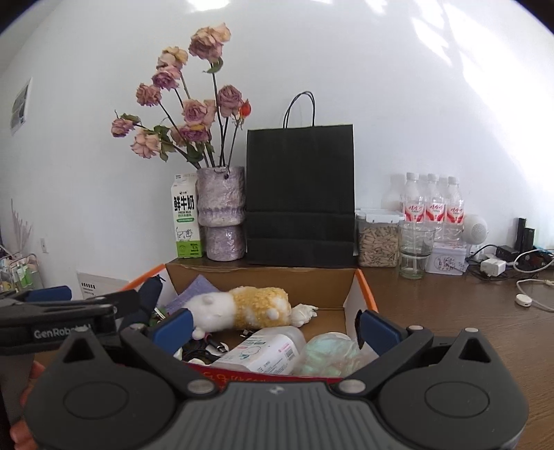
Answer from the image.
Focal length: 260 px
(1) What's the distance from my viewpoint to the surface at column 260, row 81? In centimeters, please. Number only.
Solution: 61.8
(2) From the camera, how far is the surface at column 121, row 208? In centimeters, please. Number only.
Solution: 84.2
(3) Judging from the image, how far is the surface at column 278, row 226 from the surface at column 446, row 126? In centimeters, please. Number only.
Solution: 54.5
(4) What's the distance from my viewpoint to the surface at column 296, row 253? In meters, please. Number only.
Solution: 0.612
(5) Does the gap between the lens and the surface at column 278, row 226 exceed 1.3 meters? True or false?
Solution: false
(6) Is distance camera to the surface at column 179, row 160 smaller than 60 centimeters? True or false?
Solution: false
